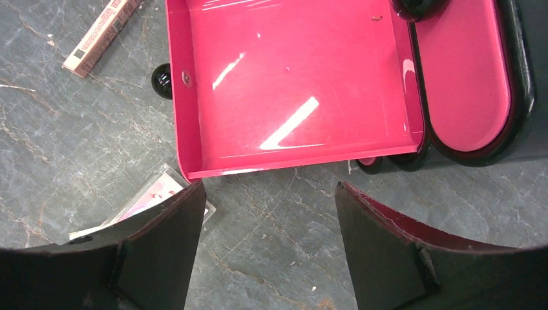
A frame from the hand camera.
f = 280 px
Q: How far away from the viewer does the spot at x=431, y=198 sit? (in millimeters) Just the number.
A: 304
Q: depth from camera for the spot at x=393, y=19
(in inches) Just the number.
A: 8.9
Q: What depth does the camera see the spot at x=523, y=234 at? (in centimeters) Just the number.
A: 31.5
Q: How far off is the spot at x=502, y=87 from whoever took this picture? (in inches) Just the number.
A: 4.9
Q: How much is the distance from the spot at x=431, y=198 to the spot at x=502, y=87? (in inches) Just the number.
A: 8.2
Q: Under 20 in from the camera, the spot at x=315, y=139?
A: yes
